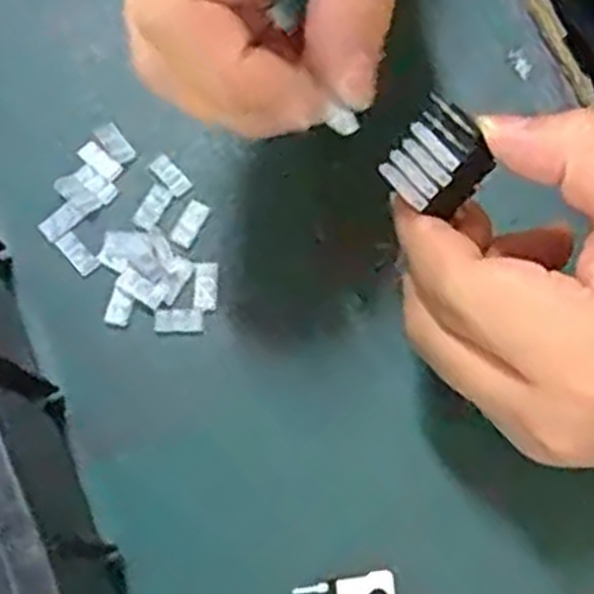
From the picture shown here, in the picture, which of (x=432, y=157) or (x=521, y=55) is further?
(x=521, y=55)

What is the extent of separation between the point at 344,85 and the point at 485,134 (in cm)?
4.2

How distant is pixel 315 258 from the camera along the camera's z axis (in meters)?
0.32

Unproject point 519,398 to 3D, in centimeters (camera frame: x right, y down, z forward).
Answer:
(5.7, 2.6, 23.3)

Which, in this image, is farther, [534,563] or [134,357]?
[134,357]

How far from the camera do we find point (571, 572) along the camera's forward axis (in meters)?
0.28

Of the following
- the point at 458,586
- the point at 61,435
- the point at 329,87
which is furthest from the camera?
the point at 61,435

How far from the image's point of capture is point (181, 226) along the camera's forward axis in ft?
1.06

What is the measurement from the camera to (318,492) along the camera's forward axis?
297 mm

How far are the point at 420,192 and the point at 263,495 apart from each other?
0.11m

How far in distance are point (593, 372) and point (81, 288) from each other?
0.588 feet

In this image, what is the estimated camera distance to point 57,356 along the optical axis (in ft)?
1.03

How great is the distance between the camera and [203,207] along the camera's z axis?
0.33 m

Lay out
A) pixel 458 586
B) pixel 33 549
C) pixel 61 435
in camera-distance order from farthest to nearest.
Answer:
pixel 61 435 → pixel 458 586 → pixel 33 549

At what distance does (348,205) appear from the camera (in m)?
0.32

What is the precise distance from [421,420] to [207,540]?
76mm

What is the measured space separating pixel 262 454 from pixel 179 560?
40 mm

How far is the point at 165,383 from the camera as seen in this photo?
1.023 ft

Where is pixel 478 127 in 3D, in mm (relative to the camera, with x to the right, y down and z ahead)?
(50, -47, 250)

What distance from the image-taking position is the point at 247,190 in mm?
327

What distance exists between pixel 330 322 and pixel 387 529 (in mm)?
69

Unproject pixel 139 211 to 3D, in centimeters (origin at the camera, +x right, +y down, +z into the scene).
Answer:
(-5.4, -3.0, 32.7)

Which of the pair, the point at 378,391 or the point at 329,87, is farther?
the point at 378,391
